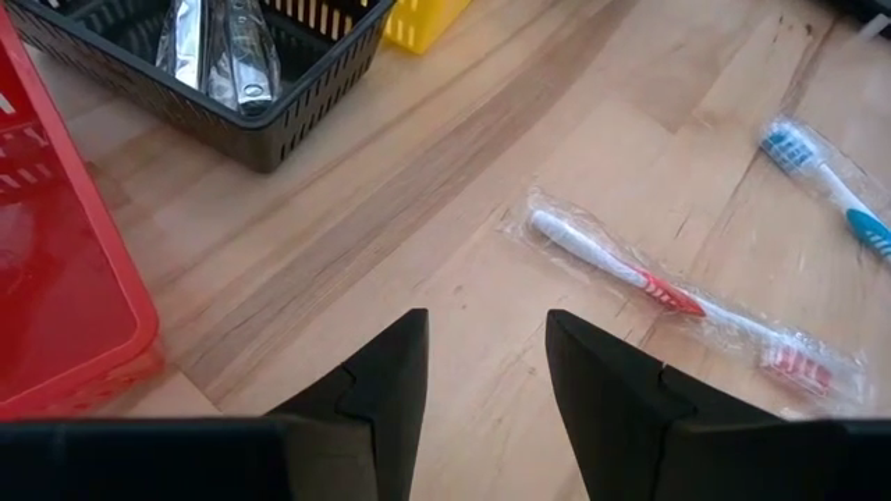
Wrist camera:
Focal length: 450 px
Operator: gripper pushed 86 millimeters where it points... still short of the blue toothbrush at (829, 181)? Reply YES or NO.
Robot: YES
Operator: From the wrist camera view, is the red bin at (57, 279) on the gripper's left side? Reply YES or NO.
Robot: YES
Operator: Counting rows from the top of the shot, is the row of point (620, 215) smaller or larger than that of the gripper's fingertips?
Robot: smaller
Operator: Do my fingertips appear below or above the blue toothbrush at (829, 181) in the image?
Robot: below
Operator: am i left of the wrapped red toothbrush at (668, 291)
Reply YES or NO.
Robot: YES
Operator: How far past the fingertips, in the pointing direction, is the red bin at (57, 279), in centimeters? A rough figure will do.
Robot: 5 centimeters
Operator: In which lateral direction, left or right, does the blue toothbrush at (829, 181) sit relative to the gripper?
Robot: right
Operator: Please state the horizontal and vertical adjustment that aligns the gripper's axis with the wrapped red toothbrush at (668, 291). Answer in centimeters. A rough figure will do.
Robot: right: 9 centimeters / down: 3 centimeters
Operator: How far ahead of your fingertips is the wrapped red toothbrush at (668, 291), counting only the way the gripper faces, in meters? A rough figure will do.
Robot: 0.10 meters
